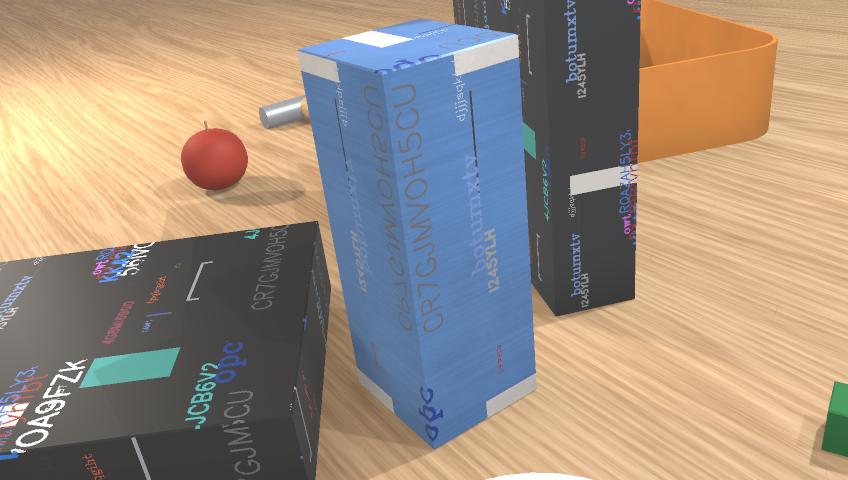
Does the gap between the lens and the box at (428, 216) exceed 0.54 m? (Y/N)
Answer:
N.
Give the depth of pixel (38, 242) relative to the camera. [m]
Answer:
Roughly 0.670 m from the viewpoint.
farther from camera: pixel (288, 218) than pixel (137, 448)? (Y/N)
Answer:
Y.
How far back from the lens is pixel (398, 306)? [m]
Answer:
0.355 m or so.
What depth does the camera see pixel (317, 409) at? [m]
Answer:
Its depth is about 0.406 m.
